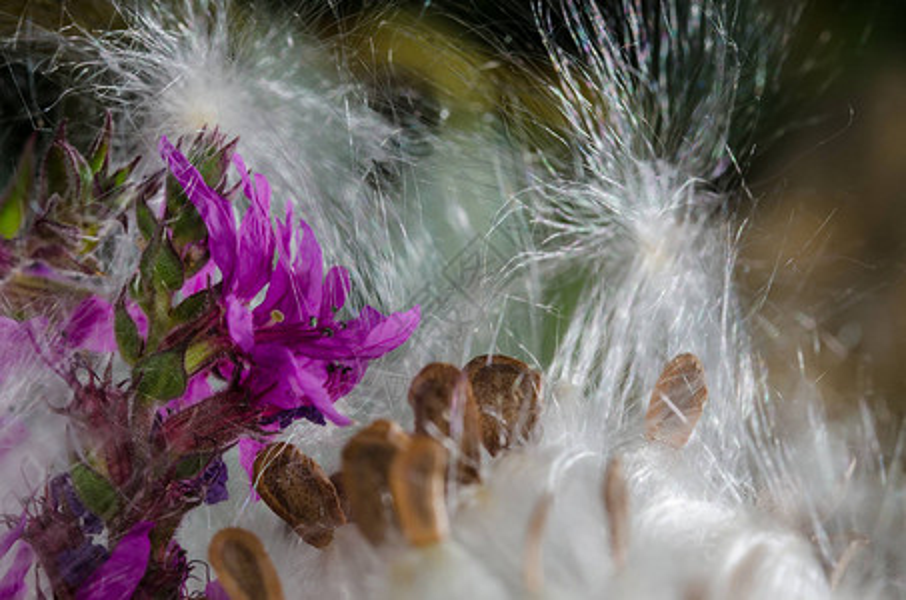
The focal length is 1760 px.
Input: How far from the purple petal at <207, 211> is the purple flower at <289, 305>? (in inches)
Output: 0.3 in
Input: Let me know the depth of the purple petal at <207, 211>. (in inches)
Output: 3.9 in
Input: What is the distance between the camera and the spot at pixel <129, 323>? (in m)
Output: 0.096 m
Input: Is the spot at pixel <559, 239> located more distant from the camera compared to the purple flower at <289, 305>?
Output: Yes
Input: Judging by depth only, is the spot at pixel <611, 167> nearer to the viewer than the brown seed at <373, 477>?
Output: No
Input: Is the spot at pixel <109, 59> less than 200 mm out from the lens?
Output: Yes
